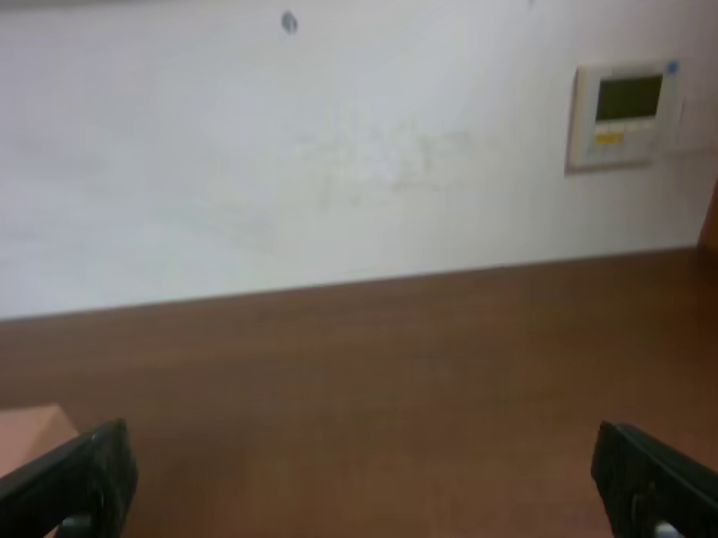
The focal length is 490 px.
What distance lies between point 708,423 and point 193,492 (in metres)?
0.434

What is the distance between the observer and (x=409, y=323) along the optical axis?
1.915 feet

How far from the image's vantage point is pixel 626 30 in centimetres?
56.5

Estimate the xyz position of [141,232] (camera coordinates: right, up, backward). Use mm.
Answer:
(-282, 48, -633)

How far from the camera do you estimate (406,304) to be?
62.4 cm

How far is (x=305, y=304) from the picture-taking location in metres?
0.644

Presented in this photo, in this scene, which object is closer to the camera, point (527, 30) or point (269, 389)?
point (269, 389)

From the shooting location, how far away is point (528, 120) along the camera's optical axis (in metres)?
0.606

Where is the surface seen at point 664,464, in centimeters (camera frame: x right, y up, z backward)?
(4.7, -3.0, -7.4)

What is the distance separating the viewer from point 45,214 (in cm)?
61.4

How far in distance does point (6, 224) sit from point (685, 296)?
0.853 metres

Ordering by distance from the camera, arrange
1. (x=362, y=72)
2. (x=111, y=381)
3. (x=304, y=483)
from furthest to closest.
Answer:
(x=362, y=72) → (x=111, y=381) → (x=304, y=483)

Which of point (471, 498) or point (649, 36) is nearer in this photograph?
point (471, 498)

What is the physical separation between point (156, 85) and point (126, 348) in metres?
0.310

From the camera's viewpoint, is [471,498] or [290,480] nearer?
[471,498]

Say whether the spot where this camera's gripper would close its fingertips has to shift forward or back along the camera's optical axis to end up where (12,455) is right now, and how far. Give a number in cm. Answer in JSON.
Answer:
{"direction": "forward", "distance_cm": 20.6}

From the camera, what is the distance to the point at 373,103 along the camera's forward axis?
0.582 m

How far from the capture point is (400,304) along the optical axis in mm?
625

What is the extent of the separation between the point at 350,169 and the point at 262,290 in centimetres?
21.2

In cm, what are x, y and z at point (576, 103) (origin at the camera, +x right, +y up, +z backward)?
(27.2, 20.7, -59.8)

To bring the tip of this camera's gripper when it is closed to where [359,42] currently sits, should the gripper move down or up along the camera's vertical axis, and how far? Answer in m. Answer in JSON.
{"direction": "up", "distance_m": 0.293}

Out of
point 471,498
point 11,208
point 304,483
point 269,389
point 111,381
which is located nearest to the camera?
point 471,498

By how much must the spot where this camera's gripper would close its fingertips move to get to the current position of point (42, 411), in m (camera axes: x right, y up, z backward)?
(-0.221, -0.064, -0.243)

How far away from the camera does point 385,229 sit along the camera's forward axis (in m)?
0.658

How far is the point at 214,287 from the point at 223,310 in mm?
44

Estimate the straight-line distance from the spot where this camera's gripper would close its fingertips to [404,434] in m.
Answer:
0.352

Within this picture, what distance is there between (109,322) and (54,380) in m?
0.119
